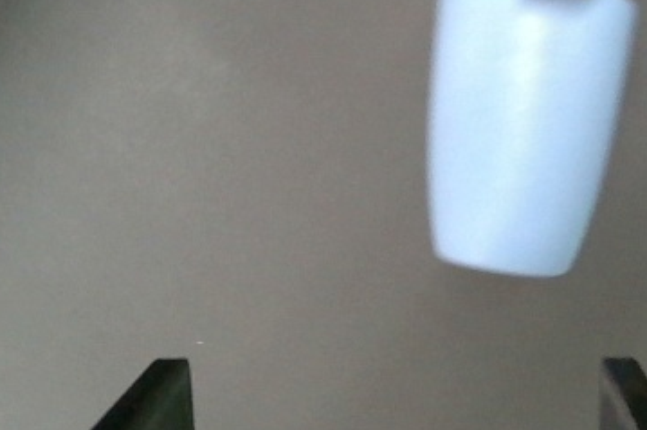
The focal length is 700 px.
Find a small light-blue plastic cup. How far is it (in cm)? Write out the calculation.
Pixel: (528, 62)
Edge pixels: (429, 110), (611, 140)
Apparent size = sqrt((611 - 429)^2 + (140 - 110)^2) = 184 px
Physical size ≈ 7.3 cm
Distance from the camera = focal length * physical size / apparent size = 700 * 7.3 / 184 = 27.8 cm
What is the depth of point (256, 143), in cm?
62.7
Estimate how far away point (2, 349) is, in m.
0.742
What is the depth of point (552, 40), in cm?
25.1
